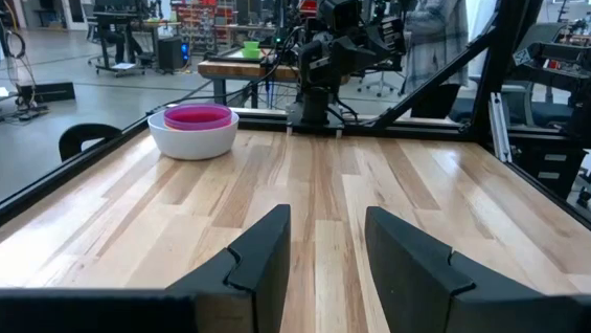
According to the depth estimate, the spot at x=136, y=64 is 494 centimetres from the camera.
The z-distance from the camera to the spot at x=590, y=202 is 205 centimetres.
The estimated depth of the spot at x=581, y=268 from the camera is 36 centimetres.
